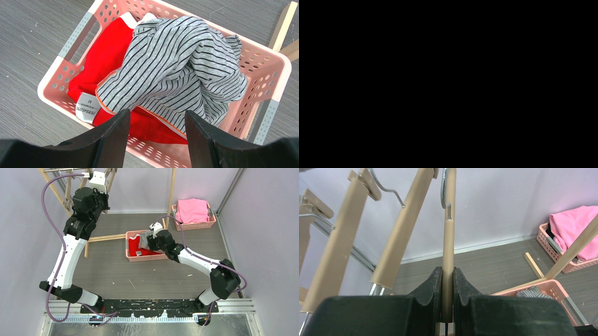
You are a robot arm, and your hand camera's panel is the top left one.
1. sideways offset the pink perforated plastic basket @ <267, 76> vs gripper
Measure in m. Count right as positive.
0.168
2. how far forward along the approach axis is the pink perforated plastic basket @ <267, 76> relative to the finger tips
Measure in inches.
3.9
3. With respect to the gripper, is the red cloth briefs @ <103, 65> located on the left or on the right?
left
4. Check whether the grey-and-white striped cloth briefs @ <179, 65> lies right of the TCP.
yes
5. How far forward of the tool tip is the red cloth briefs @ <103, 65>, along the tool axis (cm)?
10.3
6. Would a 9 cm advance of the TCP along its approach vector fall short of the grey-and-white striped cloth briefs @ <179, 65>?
no
